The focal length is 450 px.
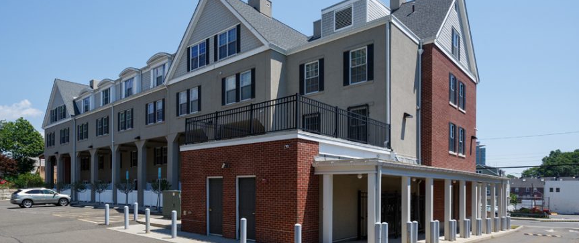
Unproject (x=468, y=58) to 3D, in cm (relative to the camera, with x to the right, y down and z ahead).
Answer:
(1086, -385, 2725)

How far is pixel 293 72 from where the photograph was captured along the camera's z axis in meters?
21.5

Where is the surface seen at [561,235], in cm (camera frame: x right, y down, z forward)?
(1509, 630, 2501)

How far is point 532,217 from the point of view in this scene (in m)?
53.2

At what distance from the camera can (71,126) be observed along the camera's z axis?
44048 millimetres

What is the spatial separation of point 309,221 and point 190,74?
595 inches

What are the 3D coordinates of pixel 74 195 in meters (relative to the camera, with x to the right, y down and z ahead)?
(-19.45, 6.63, 40.38)

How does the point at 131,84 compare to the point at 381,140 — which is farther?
the point at 131,84

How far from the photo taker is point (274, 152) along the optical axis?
13776 mm

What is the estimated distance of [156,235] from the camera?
16299 mm

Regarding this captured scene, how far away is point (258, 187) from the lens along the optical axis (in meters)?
14.2

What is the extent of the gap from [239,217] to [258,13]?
44.0ft

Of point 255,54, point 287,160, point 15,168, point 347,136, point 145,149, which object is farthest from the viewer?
point 15,168

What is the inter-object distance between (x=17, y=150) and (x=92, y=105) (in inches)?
1414

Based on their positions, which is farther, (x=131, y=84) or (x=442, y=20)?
(x=131, y=84)

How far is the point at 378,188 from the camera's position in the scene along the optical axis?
12736 mm

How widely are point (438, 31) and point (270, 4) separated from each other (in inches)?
398

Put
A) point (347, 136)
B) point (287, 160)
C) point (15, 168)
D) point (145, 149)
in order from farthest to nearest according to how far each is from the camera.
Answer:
point (15, 168), point (145, 149), point (347, 136), point (287, 160)

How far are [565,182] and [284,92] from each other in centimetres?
7017

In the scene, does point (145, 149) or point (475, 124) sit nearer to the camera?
point (475, 124)

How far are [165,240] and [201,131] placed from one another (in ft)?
15.4

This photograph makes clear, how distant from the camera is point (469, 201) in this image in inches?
1013

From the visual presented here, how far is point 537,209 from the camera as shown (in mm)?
58052
